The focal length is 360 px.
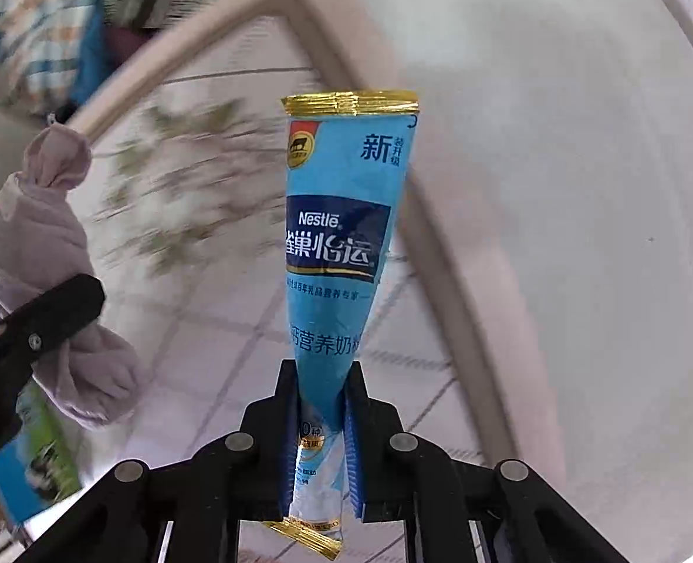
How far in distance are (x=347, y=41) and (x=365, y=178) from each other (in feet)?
0.430

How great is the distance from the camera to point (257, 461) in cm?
7.0

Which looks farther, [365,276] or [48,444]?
[48,444]

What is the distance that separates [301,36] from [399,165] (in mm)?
142

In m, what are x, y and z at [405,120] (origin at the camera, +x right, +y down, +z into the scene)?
(0.014, -0.036, 0.075)

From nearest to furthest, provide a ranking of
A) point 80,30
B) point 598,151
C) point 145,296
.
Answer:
point 598,151
point 145,296
point 80,30

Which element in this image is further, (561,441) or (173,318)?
(173,318)

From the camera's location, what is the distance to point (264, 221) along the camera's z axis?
17.8 centimetres

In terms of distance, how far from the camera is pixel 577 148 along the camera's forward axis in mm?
144

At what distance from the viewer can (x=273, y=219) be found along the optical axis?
0.580 feet

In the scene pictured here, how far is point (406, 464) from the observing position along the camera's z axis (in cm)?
6.9

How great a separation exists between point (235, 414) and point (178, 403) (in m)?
0.042

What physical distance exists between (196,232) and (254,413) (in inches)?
5.16

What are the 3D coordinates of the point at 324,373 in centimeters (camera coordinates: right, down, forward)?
(-0.6, 2.4, 9.4)

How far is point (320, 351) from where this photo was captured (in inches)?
3.60

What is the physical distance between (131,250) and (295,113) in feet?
0.565

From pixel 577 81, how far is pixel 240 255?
0.666 ft

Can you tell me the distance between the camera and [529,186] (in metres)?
0.151

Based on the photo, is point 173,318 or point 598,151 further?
point 173,318

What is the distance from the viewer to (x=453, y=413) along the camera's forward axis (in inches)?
6.65

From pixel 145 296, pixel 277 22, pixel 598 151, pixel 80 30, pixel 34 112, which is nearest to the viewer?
pixel 598 151

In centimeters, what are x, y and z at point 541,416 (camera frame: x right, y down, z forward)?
(10.3, 7.0, 16.0)

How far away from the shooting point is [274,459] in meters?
0.071
